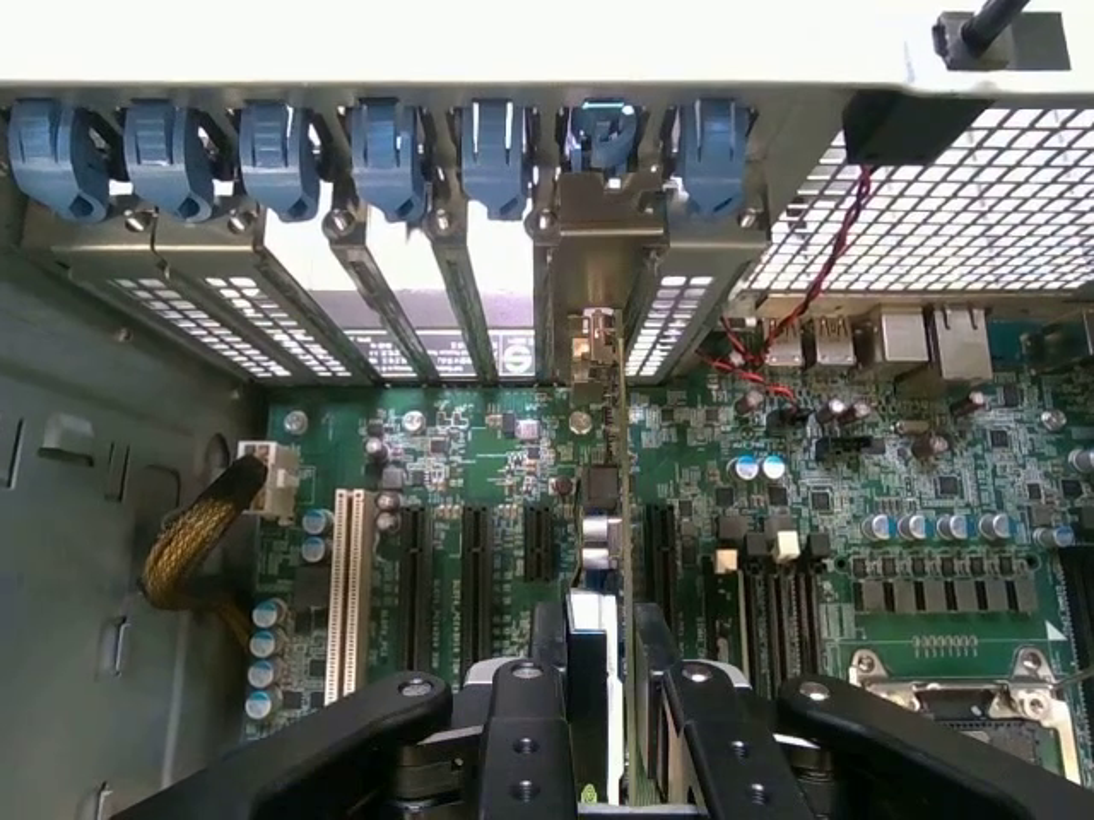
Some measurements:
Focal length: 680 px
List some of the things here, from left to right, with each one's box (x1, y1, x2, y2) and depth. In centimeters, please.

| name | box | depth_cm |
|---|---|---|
| blue plastic clip | [9, 101, 109, 224] | 12.0 |
| blue plastic clip | [123, 101, 214, 222] | 12.1 |
| blue plastic clip | [239, 102, 320, 222] | 12.2 |
| green computer motherboard | [244, 360, 1094, 784] | 22.9 |
| white PCI slot | [325, 489, 352, 706] | 20.9 |
| blue plastic clip | [350, 99, 426, 222] | 12.2 |
| black expansion slot | [398, 507, 434, 673] | 22.4 |
| black expansion slot | [460, 506, 494, 680] | 22.6 |
| blue plastic clip | [462, 101, 530, 220] | 12.4 |
| blue plastic clip | [568, 101, 638, 176] | 12.6 |
| black expansion slot | [643, 504, 677, 634] | 22.8 |
| blue plastic clip | [679, 99, 749, 219] | 12.0 |
| silver cylindrical capacitor | [733, 390, 764, 417] | 23.6 |
| silver cylindrical capacitor | [815, 398, 848, 425] | 22.9 |
| silver cylindrical capacitor | [862, 514, 891, 542] | 22.6 |
| silver cylindrical capacitor | [897, 512, 926, 542] | 22.3 |
| silver cylindrical capacitor | [935, 514, 969, 542] | 22.4 |
| silver cylindrical capacitor | [978, 512, 1012, 542] | 22.3 |
| silver cylindrical capacitor | [1032, 526, 1075, 548] | 22.3 |
| silver cylindrical capacitor | [1068, 449, 1094, 473] | 23.5 |

